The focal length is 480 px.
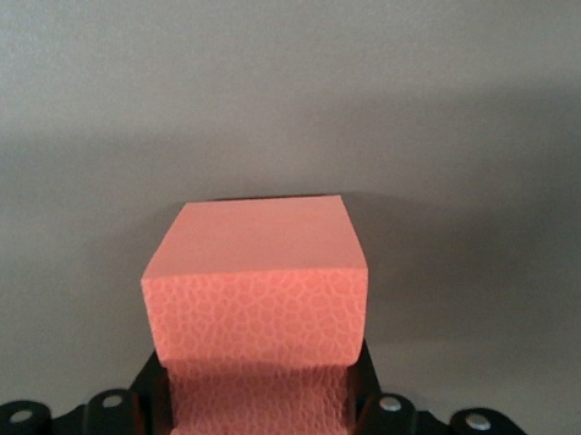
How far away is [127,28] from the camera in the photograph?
0.545 feet

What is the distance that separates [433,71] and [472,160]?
3.9cm

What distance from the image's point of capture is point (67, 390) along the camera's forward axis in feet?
0.699

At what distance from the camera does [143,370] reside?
5.35 inches

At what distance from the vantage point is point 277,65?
0.172m

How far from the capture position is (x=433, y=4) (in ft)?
0.551

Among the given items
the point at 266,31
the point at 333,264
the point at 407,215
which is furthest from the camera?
the point at 407,215

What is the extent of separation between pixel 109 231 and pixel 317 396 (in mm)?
107

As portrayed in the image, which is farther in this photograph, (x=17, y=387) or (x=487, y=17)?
(x=17, y=387)

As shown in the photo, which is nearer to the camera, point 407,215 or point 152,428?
point 152,428

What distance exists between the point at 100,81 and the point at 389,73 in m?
0.107

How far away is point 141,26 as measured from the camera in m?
0.166

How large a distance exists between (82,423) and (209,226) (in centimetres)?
6.2

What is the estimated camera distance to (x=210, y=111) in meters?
0.176

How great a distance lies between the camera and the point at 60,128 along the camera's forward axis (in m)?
0.176

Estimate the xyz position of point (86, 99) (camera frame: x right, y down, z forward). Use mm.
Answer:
(-76, -44, 173)

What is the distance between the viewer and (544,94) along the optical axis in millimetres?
180

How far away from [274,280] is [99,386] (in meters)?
0.136

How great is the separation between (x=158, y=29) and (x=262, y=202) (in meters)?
0.072

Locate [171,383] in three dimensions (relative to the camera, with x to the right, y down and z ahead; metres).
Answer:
(-0.034, 0.048, 0.139)

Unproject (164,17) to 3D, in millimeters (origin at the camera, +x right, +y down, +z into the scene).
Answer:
(-45, -71, 165)

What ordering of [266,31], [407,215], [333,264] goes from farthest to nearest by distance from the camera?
[407,215] > [266,31] > [333,264]
